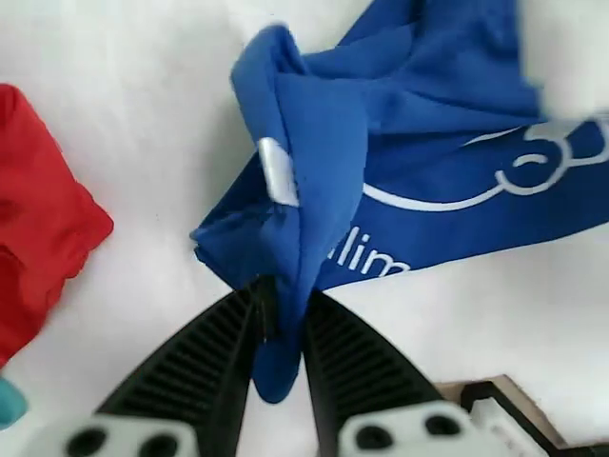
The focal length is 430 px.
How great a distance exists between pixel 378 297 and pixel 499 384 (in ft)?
0.26

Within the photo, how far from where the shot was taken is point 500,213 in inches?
7.64

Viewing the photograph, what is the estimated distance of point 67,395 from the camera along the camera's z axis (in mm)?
243

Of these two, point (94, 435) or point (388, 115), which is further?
point (388, 115)

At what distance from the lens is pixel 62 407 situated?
24.5cm

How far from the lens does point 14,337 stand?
0.23 metres

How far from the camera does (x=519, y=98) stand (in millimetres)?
172

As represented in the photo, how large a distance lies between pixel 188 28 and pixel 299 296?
133mm

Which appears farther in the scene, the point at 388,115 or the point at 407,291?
the point at 407,291

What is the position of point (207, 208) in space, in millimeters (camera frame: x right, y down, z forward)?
(-46, -10, 207)

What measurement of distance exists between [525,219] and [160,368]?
169 mm

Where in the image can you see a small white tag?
(278, 171)

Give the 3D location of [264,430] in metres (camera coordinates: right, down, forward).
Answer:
(-0.022, 0.112, 0.240)

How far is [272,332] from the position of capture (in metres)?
0.12

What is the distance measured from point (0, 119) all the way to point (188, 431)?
182 mm

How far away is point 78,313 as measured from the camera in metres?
0.23

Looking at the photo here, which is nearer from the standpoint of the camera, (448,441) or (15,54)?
(448,441)

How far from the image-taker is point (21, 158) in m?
0.18
